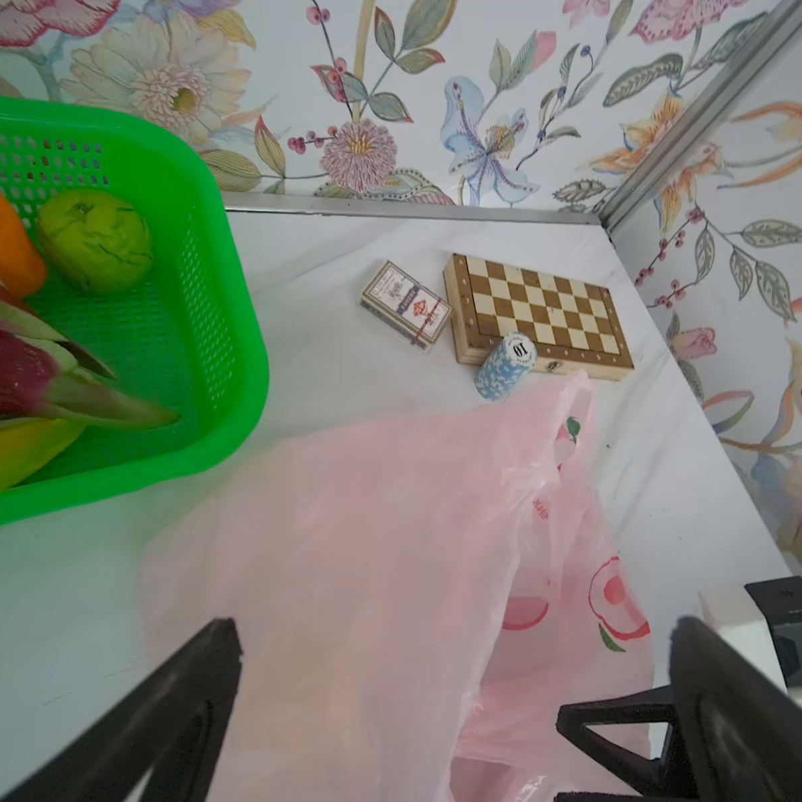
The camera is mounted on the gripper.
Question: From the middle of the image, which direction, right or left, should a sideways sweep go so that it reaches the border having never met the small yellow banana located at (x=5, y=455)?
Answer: Right

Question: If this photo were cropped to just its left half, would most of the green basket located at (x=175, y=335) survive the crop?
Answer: Yes

